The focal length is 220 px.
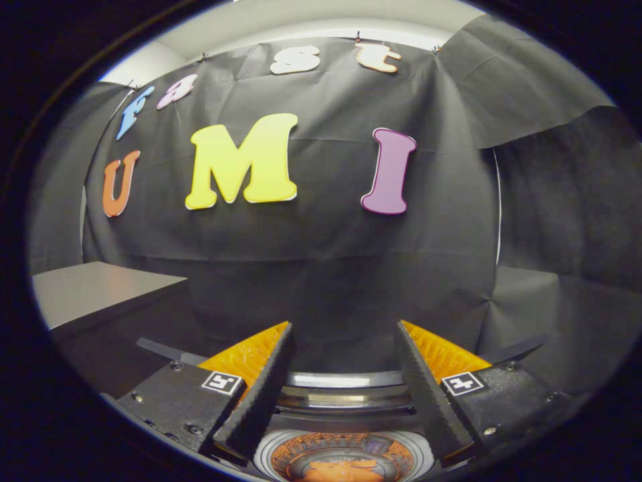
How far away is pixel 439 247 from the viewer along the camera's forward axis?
54.9 cm

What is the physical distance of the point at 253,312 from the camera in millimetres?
616

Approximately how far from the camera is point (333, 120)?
52.1 cm

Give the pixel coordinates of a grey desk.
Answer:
[95,292]

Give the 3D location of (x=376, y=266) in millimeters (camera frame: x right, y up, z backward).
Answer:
(156, -81, -591)

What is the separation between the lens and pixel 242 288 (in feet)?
1.986

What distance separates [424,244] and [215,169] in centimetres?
66.0

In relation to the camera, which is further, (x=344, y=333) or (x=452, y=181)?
(x=344, y=333)

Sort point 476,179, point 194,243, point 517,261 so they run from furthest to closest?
point 194,243, point 476,179, point 517,261

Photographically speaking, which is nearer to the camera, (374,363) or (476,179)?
(476,179)

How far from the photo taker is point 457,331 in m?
0.511

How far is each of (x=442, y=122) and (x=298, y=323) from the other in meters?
0.861

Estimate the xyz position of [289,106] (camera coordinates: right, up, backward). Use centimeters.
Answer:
(-11.1, 45.4, -51.4)

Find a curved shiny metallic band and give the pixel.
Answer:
[346, 388]

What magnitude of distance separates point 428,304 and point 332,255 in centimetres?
33.8

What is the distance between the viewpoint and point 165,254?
23.62 inches

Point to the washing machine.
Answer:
(343, 458)

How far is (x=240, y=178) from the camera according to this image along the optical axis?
0.543 m

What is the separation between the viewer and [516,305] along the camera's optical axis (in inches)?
14.49

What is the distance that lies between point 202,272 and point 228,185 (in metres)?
0.314
